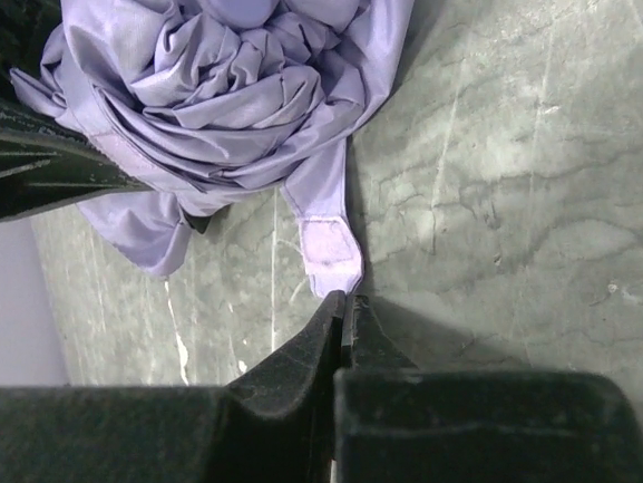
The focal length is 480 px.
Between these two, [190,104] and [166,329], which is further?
[166,329]

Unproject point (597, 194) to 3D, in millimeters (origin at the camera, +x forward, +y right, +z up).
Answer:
(89, 54, 9)

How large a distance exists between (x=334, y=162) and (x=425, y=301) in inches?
1.92

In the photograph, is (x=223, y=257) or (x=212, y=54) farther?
(x=223, y=257)

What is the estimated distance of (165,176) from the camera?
15.4 cm

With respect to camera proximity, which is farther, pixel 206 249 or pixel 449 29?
pixel 206 249

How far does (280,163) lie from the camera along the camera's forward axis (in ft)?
0.47

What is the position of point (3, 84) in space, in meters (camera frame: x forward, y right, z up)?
(0.207, -0.128, 0.063)

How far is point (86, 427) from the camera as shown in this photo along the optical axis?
0.03m

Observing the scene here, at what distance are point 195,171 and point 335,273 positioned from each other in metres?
0.05

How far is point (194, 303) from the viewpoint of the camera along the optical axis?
0.27 meters

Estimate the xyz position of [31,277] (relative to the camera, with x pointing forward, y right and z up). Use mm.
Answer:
(718, -406, -50)

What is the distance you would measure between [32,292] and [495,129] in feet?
2.51

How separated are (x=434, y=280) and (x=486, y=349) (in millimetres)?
22

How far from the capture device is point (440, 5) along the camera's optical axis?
4.35 inches

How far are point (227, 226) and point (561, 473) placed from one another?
0.20m

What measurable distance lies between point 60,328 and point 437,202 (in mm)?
692

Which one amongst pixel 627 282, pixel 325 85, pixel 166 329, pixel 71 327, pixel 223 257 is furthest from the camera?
pixel 71 327

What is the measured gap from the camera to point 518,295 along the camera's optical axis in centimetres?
10.7

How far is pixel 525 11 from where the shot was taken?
0.10 metres

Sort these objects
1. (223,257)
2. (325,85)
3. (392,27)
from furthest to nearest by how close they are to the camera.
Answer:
1. (223,257)
2. (325,85)
3. (392,27)

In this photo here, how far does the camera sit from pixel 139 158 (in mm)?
148

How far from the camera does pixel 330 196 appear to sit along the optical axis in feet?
0.49
